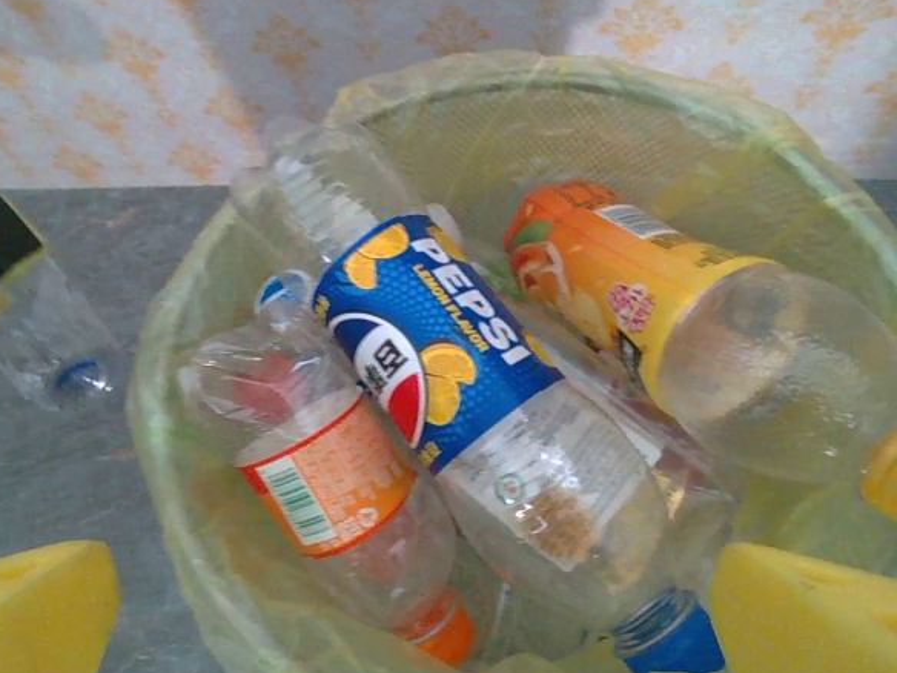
Viewed upside down, would the blue label at <430, 341> look higher in the photo than the orange-and-white label at <335, 487>? no
In a coordinate system for this image where y increases upward, would the orange-and-white label at <335, 487> get a higher y value than the blue label at <430, 341>? no
